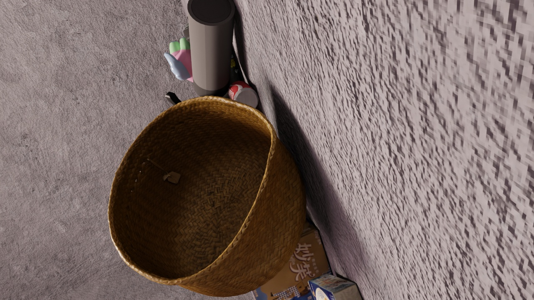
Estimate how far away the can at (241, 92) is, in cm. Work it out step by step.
Opposite edges: (229, 88), (258, 99)
Physical size parallel to the image plane ≈ 7.0 cm
Size in pixels = sqrt((258 - 229)^2 + (99 - 88)^2) = 31 px
Focal length ≈ 380 px
Distance = focal length * physical size / size in pixels = 380 * 7.0 / 31 = 85.8 cm
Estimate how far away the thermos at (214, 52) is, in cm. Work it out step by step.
Opposite edges: (211, 12), (209, 95)
Physical size parallel to the image plane ≈ 20.2 cm
Size in pixels = sqrt((211 - 209)^2 + (95 - 12)^2) = 83 px
Distance = focal length * physical size / size in pixels = 380 * 20.2 / 83 = 92.5 cm
